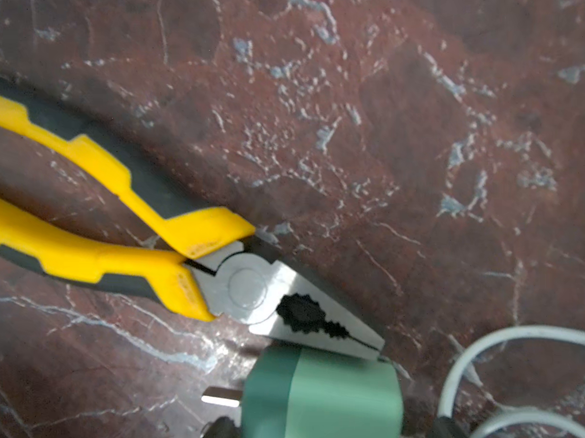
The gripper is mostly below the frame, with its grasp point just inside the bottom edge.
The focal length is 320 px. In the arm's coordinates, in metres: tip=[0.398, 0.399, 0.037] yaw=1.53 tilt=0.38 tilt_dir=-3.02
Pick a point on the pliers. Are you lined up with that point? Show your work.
Pliers: at (223, 275)
Where the gripper would land: (333, 433)
Gap right in the image ≈ -0.034 m
Gap up in the image ≈ 0.043 m
Image right, in the arm's axes = (cos(yaw), sin(yaw)) = (cos(1.53), sin(1.53)) = (0.041, 0.999)
Image up, in the arm's axes = (-sin(yaw), cos(yaw)) = (-0.999, 0.041)
Move = gap right × image right + gap up × image up = -0.034 × (0.041, 0.999) + 0.043 × (-0.999, 0.041) = (-0.044, -0.032) m
Goal = tip + move = (0.398, 0.399) + (-0.044, -0.032) = (0.354, 0.367) m
Distance to move = √((-0.044)² + (-0.032)²) = 0.054 m
Lined up (within 0.02 m)? 0.054 ≥ 0.02, so no
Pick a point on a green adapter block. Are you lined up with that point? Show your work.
Green adapter block: at (322, 402)
Where the gripper would land: (333, 433)
Gap right in the image ≈ -0.002 m
Gap up in the image ≈ 0.012 m
Image right, in the arm's axes = (cos(yaw), sin(yaw)) = (cos(1.53), sin(1.53)) = (0.041, 0.999)
Image up, in the arm's axes = (-sin(yaw), cos(yaw)) = (-0.999, 0.041)
Move = gap right × image right + gap up × image up = -0.002 × (0.041, 0.999) + 0.012 × (-0.999, 0.041) = (-0.012, -0.002) m
Goal = tip + move = (0.398, 0.399) + (-0.012, -0.002) = (0.386, 0.397) m
Distance to move = √((-0.012)² + (-0.002)²) = 0.012 m
Lined up (within 0.02 m)? 0.012 < 0.02, so yes
